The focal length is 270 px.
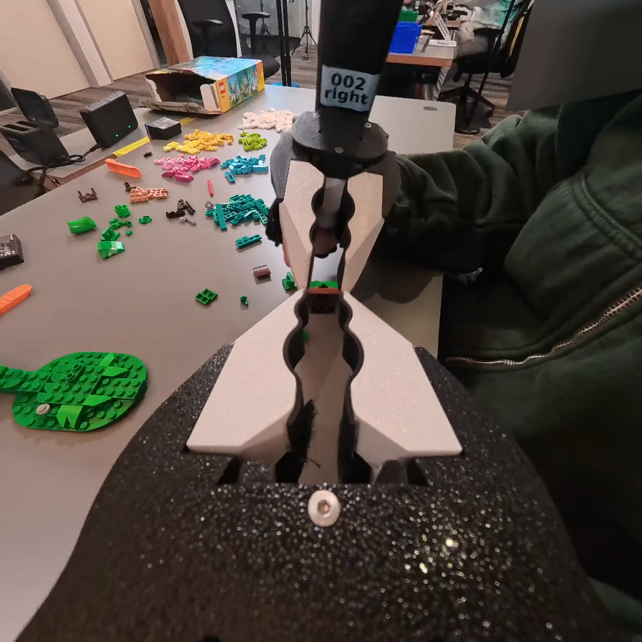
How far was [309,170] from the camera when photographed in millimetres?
185

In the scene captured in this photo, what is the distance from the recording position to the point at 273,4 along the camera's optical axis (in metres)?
4.747

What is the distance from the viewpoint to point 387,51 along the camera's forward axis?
16.8cm

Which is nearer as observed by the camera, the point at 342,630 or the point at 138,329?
the point at 342,630

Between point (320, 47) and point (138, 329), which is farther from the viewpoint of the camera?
point (138, 329)

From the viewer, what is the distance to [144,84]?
3.513m

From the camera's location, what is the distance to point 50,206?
0.382m

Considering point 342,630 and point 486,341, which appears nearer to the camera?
point 342,630

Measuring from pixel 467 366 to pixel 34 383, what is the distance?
0.359 m

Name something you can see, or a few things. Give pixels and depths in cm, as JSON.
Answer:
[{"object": "green brick", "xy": [326, 284], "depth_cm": 14.9}, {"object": "small reddish-brown brick", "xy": [321, 303], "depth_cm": 14.8}, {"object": "open set box", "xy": [208, 83], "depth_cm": 63.2}, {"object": "green baseplate build", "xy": [76, 392], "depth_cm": 20.1}]

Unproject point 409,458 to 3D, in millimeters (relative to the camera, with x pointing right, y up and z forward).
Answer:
(20, -32, 62)

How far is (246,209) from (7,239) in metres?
0.276

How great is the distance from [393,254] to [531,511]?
295 millimetres

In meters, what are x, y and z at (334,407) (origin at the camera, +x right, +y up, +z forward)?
(0.010, -0.067, 0.209)

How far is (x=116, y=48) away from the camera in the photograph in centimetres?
351.0

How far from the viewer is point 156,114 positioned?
0.646 m

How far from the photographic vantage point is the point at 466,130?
2.707m

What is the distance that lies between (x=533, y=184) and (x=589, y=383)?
221 mm
